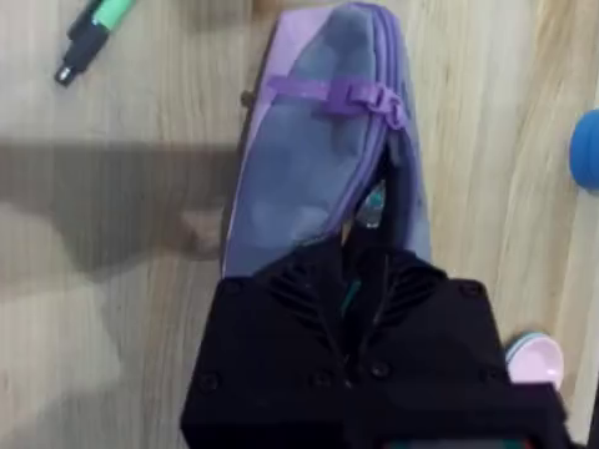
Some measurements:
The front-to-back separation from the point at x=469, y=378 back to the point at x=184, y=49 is 13.7 centimeters.
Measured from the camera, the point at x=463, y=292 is 14.1 centimeters away.
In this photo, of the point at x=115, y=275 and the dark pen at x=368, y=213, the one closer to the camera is the dark pen at x=368, y=213.
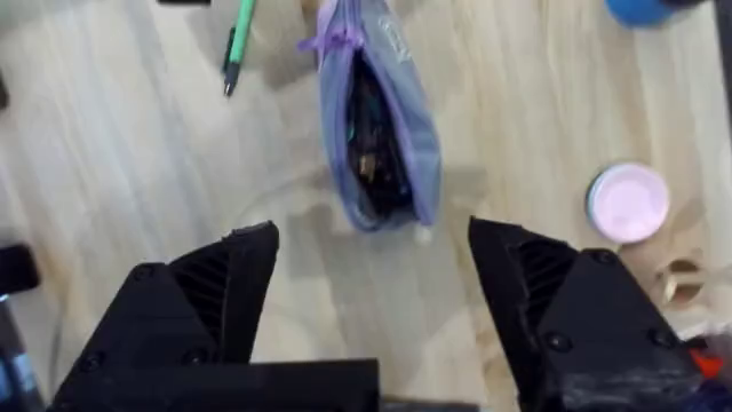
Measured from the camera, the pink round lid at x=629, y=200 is 43.1 centimeters away.
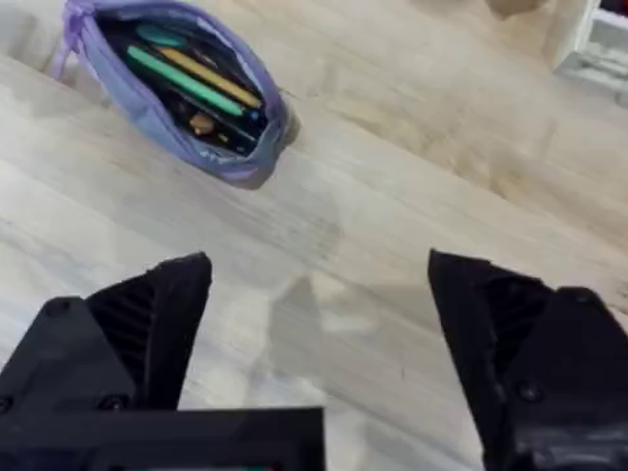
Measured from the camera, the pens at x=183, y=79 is 41.2 centimeters away.
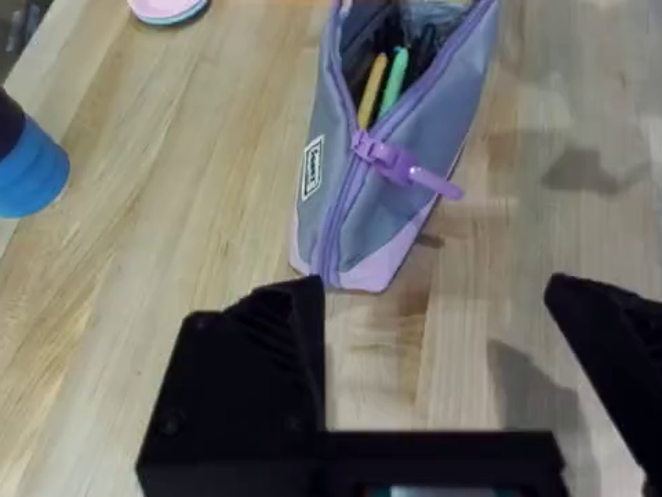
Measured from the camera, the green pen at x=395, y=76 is 36.1 centimeters away.
